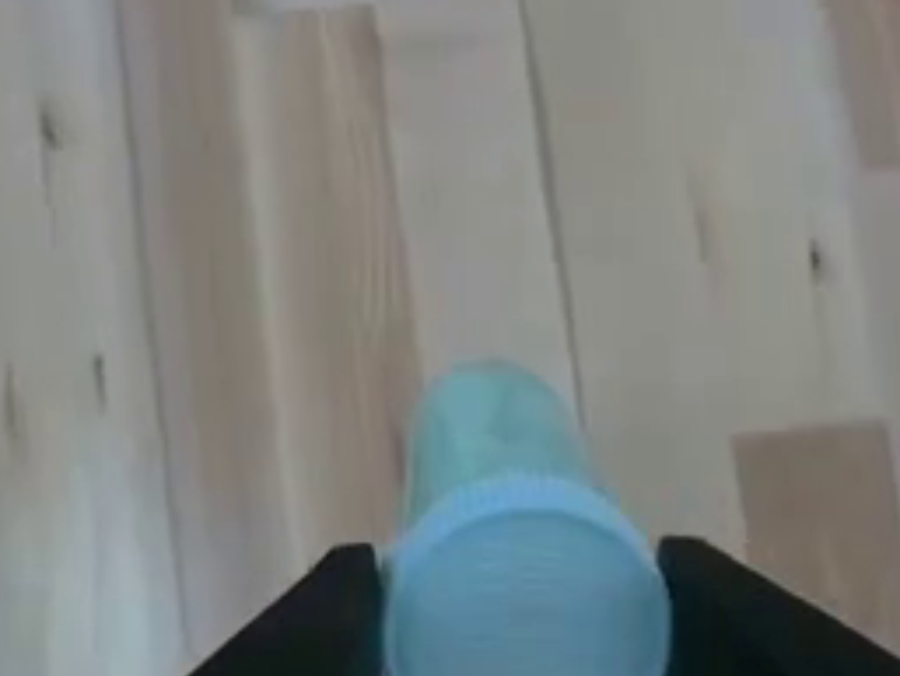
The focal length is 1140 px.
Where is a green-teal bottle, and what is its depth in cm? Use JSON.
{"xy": [509, 593], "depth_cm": 9.8}
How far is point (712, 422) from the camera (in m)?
0.333
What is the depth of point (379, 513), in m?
0.329
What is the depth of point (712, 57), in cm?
34.7
